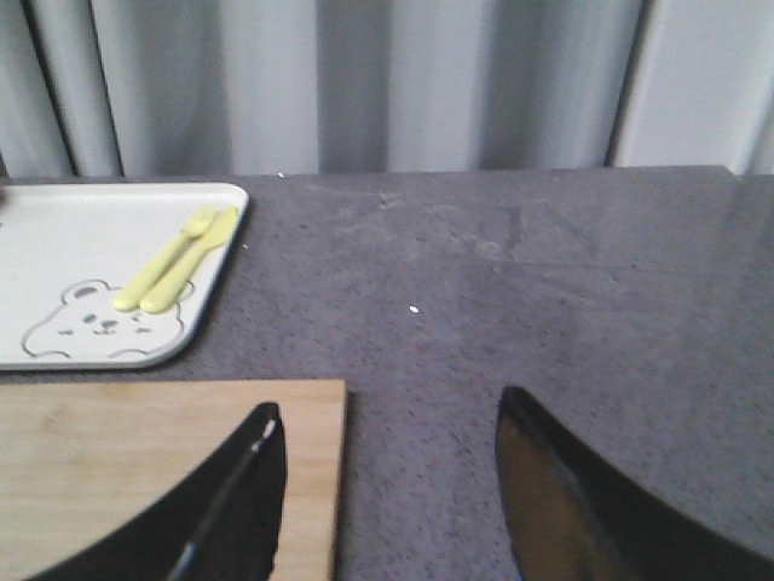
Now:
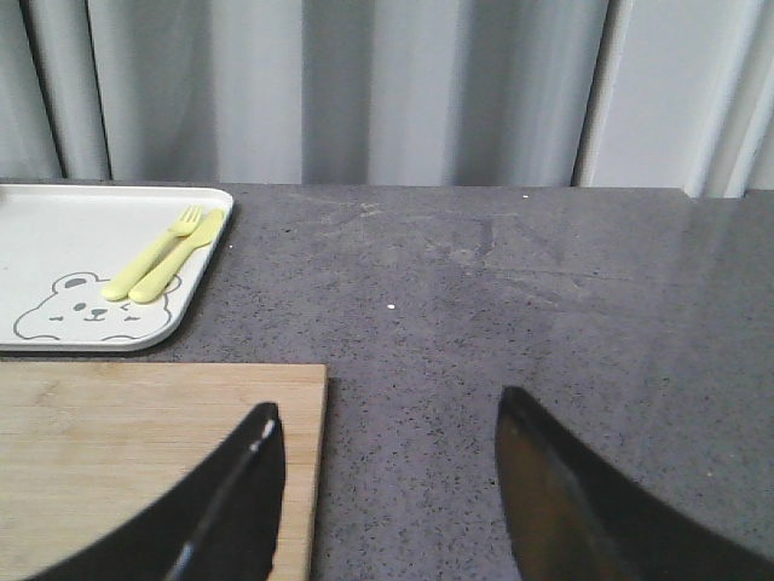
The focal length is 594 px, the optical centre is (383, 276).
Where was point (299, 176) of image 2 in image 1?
[316, 165]
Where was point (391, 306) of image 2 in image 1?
[414, 309]
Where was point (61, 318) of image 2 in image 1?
[70, 333]
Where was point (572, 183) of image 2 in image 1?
[607, 161]
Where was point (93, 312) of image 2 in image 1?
[104, 325]
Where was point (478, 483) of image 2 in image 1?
hidden
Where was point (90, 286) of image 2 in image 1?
[100, 295]
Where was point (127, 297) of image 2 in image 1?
[138, 306]
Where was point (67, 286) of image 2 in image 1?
[77, 296]
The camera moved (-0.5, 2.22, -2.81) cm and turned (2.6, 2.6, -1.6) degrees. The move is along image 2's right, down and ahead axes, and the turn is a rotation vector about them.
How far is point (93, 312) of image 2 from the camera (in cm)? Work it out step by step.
In image 1: (104, 325)
Lens distortion: small
Corrected for the turn = (104, 325) rotated by (-2.6, -2.6, 1.6) degrees = (67, 345)
Disparity in y = 345 - 312 = 33 px
Pixels from centre = 345 - 276 = 69 px
Depth = (focal length * move down - pixels from centre * move ahead) / disparity = (594 * 2.22 - 69 * (-2.81)) / 33 = (1318.68 - (-193.89)) / 33 = 1512.57 / 33 = 45.8 cm
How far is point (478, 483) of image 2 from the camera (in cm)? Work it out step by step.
In image 1: hidden, so can't triangulate
Estimated depth ≈ 34.4 cm
